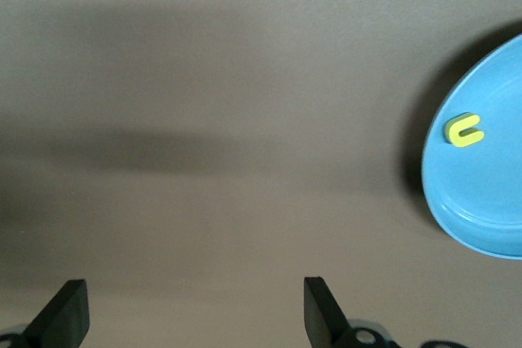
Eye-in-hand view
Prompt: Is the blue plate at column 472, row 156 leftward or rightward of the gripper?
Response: Looks like right.

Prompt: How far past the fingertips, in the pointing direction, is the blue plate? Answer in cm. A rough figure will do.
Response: 14 centimeters from the fingertips.

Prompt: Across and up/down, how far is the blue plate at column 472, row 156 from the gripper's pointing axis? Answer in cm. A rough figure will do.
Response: You'd move 22 centimeters right and 4 centimeters up.

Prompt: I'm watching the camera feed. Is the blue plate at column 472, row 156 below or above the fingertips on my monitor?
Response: The blue plate at column 472, row 156 appears above the fingertips in the photo.

